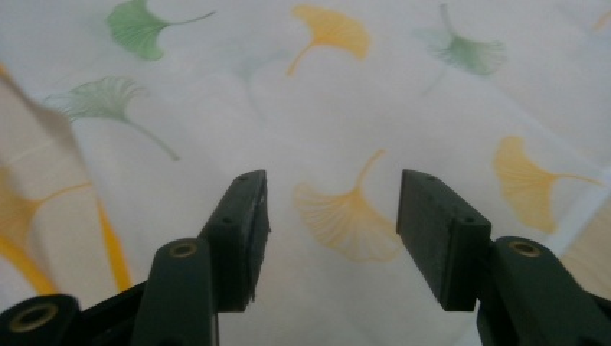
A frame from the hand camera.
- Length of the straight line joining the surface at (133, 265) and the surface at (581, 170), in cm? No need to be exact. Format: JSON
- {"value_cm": 24}
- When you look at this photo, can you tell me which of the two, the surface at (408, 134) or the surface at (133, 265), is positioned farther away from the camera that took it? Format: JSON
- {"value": "surface at (408, 134)"}
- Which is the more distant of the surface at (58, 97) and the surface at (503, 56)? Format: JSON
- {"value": "surface at (503, 56)"}
